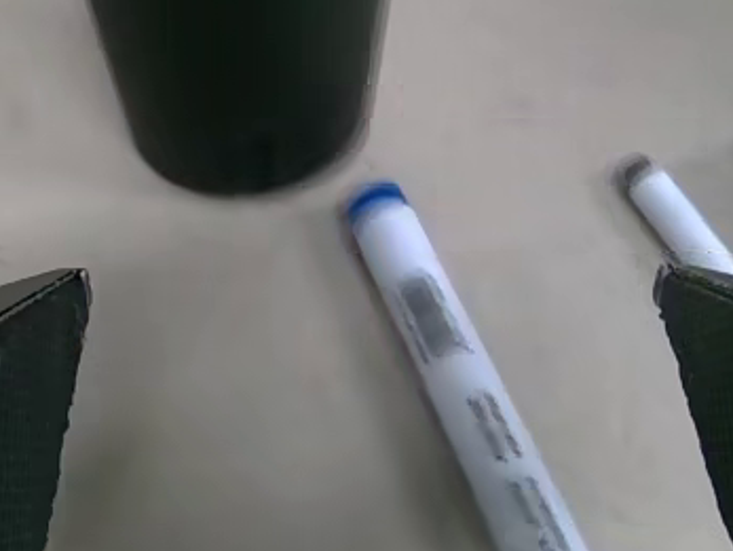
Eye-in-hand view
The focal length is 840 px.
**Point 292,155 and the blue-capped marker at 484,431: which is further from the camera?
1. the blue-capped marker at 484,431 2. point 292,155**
2.

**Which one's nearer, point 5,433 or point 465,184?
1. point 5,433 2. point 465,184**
1.

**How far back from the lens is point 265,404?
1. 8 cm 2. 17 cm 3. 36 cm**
2.

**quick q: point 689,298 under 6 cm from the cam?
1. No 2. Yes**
1.

